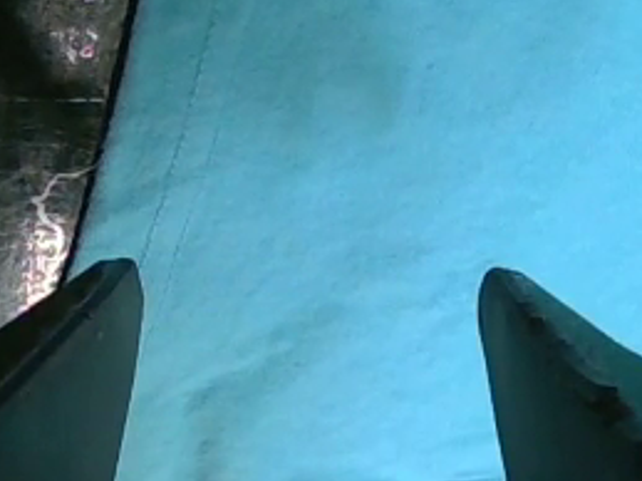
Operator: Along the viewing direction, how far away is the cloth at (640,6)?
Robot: ~6.7 in.
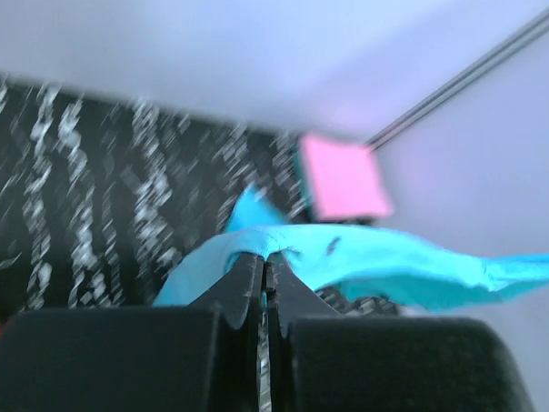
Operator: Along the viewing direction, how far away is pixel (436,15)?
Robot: ~25.9 in.
